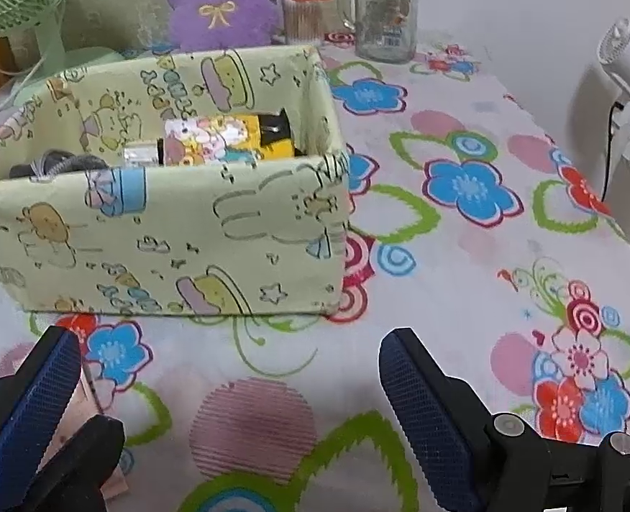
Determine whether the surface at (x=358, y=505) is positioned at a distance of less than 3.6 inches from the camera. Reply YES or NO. NO
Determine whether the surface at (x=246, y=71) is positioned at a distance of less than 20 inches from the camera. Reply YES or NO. YES
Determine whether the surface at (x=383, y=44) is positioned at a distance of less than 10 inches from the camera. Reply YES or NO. NO
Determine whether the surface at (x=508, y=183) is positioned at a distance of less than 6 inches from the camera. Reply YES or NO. NO
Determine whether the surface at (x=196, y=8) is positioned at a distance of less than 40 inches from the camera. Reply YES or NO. YES
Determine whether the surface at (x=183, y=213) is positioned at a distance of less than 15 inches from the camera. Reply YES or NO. YES
